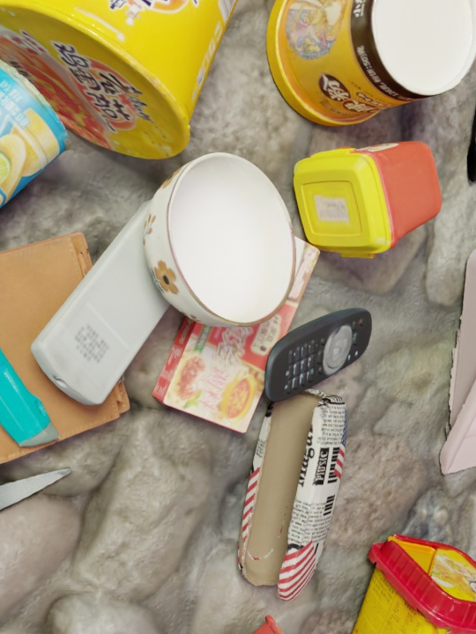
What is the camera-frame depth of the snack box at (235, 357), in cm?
60.4
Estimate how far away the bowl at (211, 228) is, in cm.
53.6
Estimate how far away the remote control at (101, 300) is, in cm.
53.6
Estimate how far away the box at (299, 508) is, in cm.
62.5
